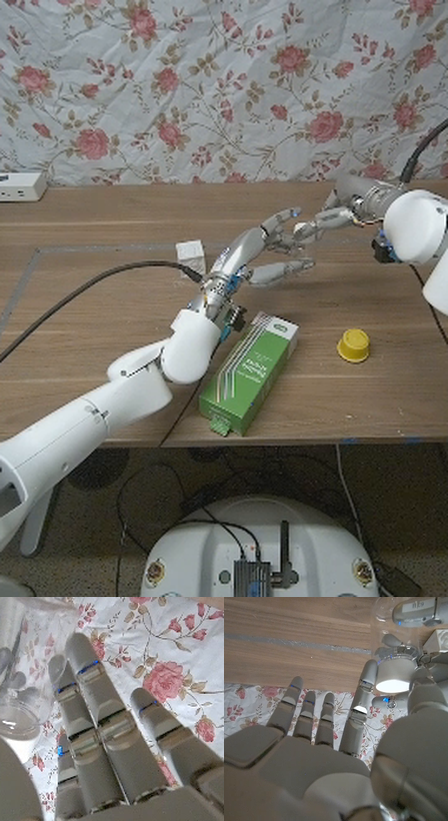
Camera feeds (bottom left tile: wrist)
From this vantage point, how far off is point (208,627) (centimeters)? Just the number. 55.8
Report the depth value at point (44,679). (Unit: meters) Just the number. 0.129
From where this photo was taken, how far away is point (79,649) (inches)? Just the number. 5.6
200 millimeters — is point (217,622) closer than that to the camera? no
